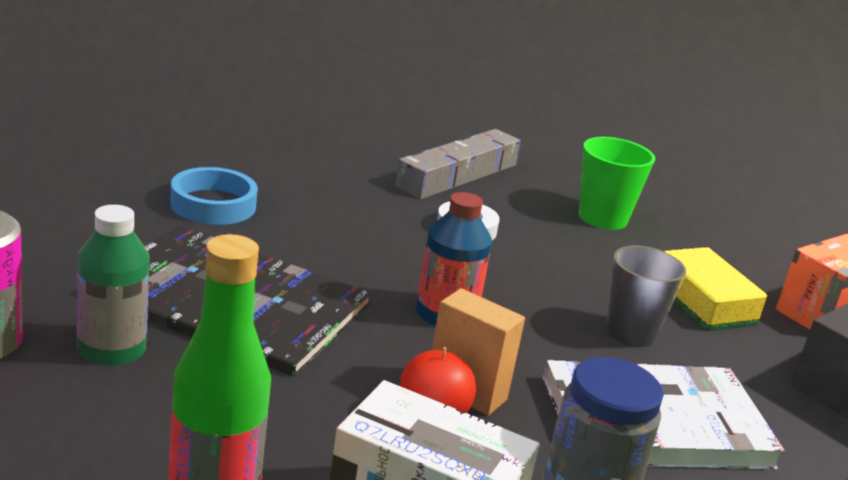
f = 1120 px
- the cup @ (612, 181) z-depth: 49.9in
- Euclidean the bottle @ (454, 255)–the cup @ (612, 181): 12.6in
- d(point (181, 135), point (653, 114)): 28.4in
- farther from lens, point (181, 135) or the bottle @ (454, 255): point (181, 135)
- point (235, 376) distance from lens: 26.6in
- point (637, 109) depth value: 66.9in
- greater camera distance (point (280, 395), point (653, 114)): point (653, 114)
